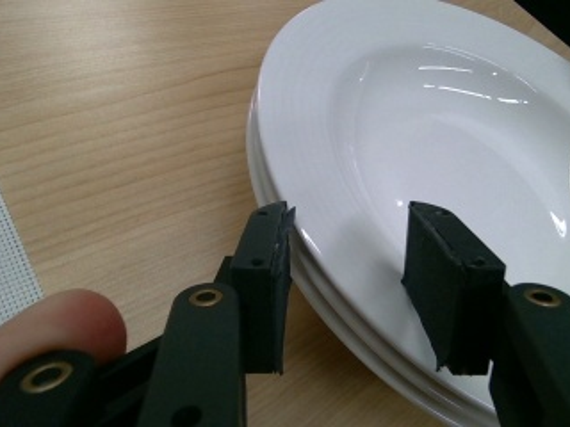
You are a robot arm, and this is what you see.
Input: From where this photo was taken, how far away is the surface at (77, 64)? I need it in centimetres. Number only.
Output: 18.8
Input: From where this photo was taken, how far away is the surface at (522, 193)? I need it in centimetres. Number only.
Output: 18.5
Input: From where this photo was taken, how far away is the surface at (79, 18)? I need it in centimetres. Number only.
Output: 20.6
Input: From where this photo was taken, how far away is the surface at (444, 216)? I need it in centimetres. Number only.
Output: 8.7
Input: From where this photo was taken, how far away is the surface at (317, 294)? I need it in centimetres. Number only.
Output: 9.9
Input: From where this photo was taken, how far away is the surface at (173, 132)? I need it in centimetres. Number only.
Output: 18.1
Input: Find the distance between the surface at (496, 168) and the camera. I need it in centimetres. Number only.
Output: 19.0
